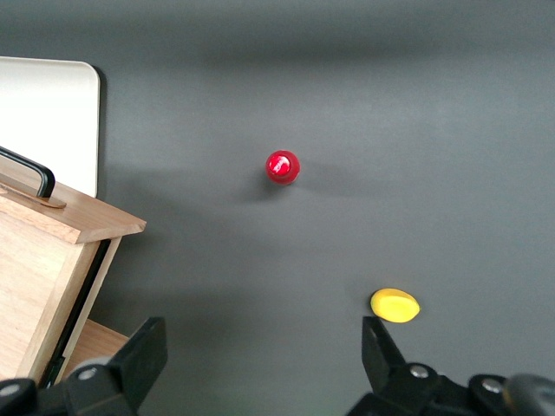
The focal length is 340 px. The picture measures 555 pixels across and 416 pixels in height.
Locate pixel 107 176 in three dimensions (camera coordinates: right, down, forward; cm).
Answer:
(-32.7, -6.1, 62.6)

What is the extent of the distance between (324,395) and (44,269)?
20.89 inches

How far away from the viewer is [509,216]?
61.2cm

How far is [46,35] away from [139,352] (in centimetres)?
72.9

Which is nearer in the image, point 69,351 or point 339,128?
point 69,351

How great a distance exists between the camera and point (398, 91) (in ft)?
1.976

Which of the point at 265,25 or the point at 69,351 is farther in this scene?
the point at 265,25

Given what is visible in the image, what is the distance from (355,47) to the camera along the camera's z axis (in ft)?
1.965

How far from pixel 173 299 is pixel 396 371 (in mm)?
604

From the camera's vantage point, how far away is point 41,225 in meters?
0.328

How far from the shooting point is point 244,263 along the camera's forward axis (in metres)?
0.631

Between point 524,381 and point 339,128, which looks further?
point 339,128

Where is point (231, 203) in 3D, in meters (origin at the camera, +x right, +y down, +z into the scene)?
(-0.094, -0.010, 0.624)

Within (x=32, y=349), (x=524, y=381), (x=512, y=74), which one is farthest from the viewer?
(x=512, y=74)

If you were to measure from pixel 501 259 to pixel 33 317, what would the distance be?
740 mm

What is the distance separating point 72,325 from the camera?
0.409 m

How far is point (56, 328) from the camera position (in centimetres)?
38.1

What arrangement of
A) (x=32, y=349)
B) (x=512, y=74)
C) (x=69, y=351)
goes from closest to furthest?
(x=32, y=349) → (x=69, y=351) → (x=512, y=74)

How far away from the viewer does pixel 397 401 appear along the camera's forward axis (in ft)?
0.273

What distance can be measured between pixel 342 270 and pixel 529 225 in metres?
0.354

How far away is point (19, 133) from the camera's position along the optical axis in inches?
24.51

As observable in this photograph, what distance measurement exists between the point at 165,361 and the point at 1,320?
0.387m

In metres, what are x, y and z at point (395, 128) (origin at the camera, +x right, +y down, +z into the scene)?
(0.207, -0.145, 0.607)
